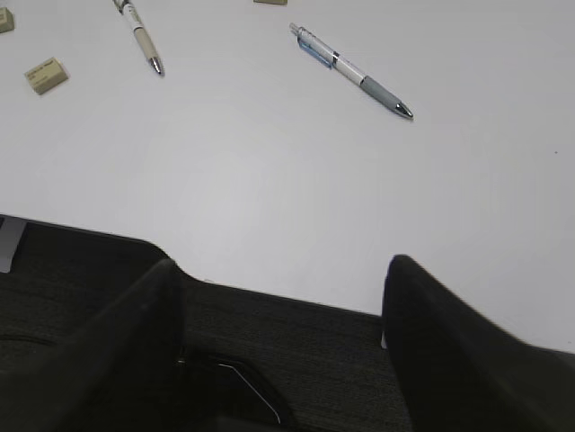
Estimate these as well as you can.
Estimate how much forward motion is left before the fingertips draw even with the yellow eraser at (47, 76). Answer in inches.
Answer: Roughly 13.1 in
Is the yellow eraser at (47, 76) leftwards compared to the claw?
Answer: Yes
